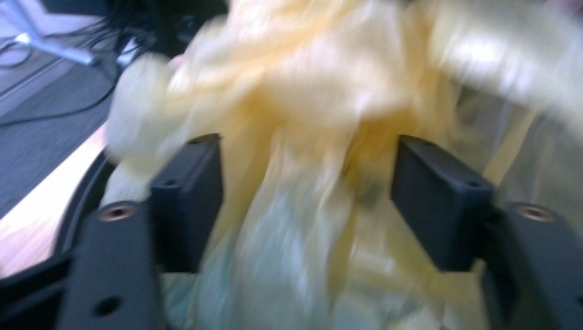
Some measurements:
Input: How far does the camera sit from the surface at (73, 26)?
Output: 1.810m
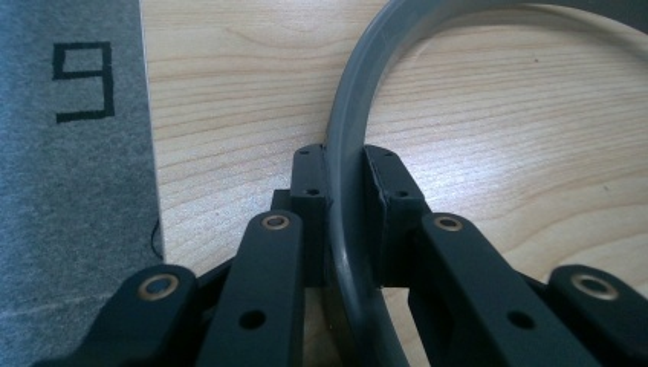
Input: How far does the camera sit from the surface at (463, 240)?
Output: 0.070m
